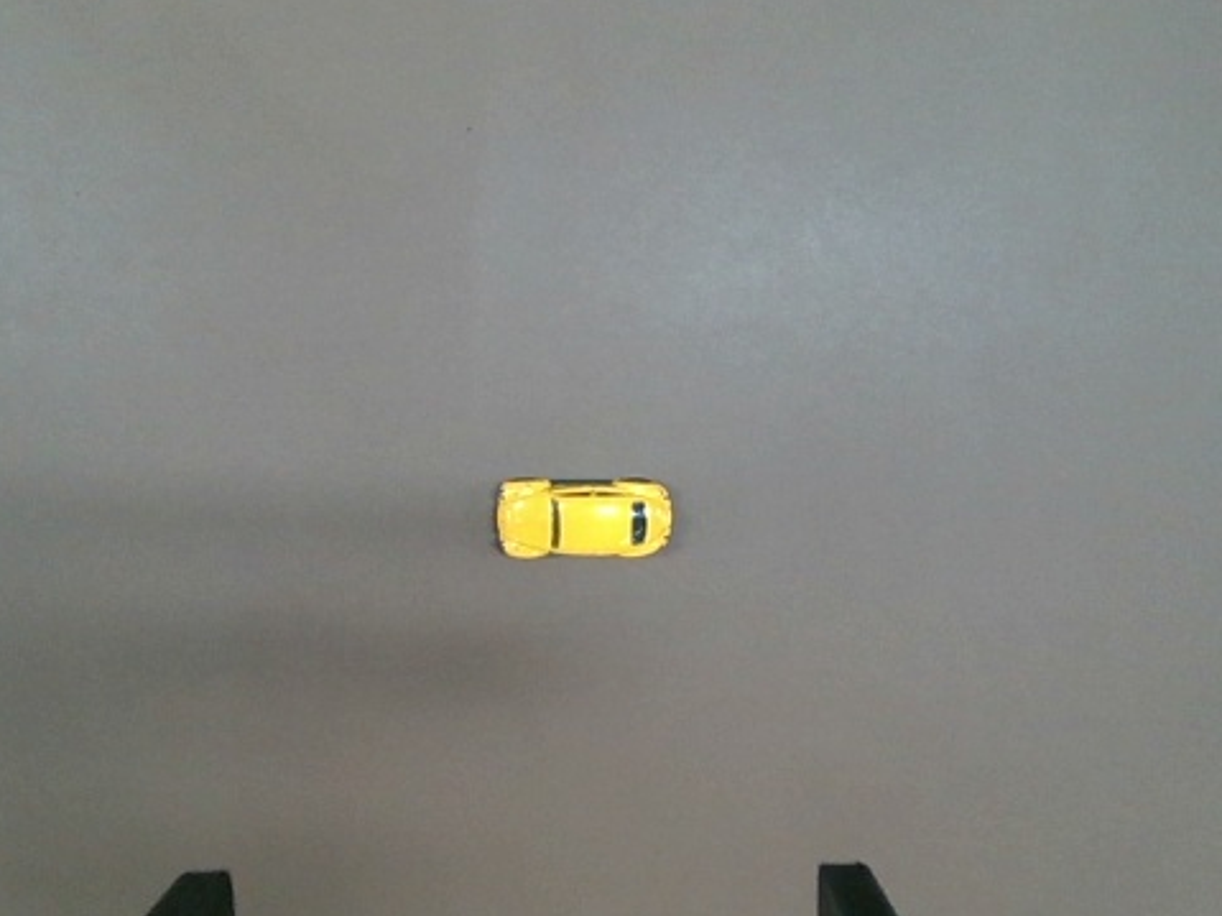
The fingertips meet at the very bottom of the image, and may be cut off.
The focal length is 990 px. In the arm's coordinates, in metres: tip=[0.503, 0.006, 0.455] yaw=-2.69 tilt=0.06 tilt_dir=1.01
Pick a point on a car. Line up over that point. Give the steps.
Car: pixel (582, 519)
Going straight down, the gripper lands at: (606, 518)
Offset right in the picture ~ -0.015 m
Offset up in the picture ~ -0.001 m
Picture right, in the arm's axes = (cos(yaw), sin(yaw)) = (cos(-2.69), sin(-2.69)) = (-0.900, -0.436)
Picture up, in the arm's axes = (-sin(yaw), cos(yaw)) = (0.436, -0.900)
Move = offset right * picture right + offset up * picture up = -0.015 * (-0.900, -0.436) + (-0.001) * (0.436, -0.900) = (0.013, 0.007) m
Goal = tip + move = (0.503, 0.006) + (0.013, 0.007) = (0.516, 0.013) m
Length of the move = sqrt(0.013**2 + 0.007**2) = 0.015 m
Lined up before the move (within 0.02 m)? 0.015 < 0.02, so yes
